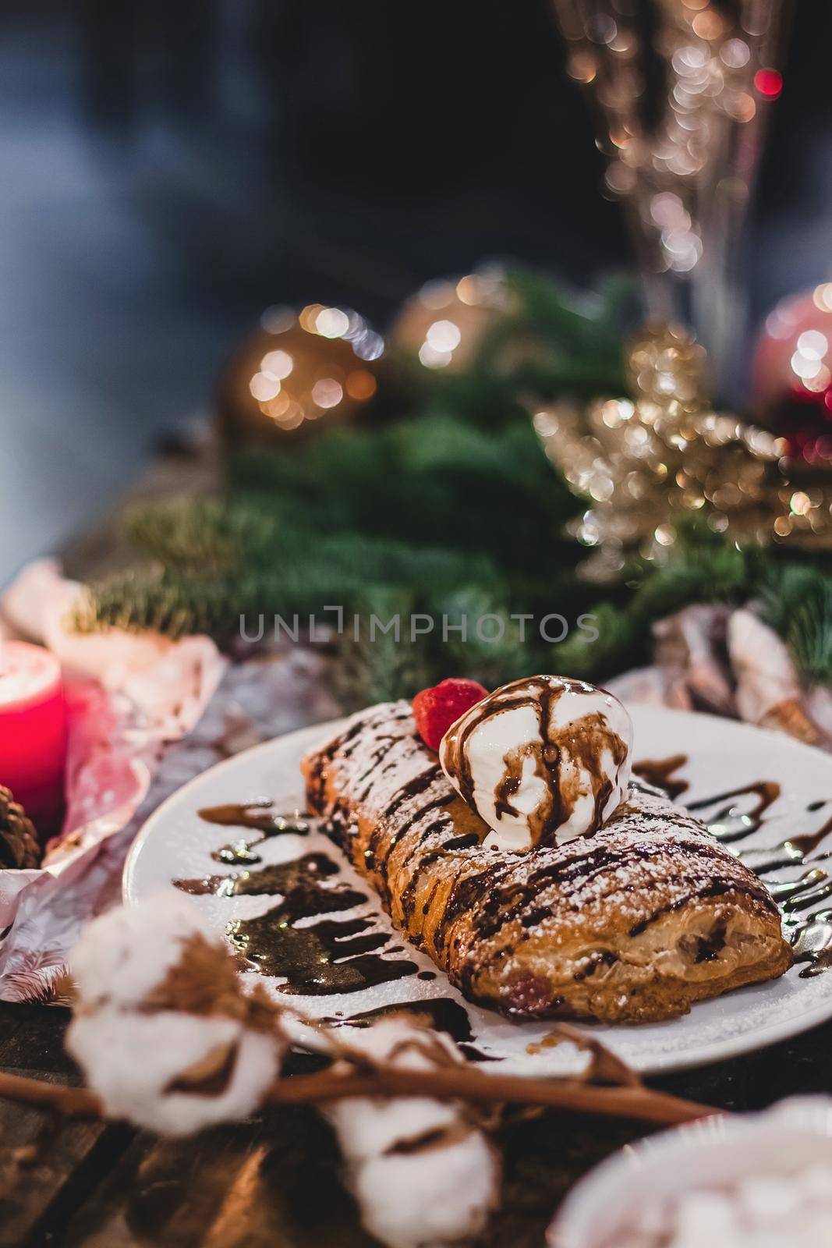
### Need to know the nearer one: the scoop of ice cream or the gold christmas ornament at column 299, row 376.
The scoop of ice cream is closer to the camera.

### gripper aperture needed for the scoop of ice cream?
My estimate is 4.4 centimeters.

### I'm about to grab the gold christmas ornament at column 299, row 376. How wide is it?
I'd estimate 5.9 centimeters.

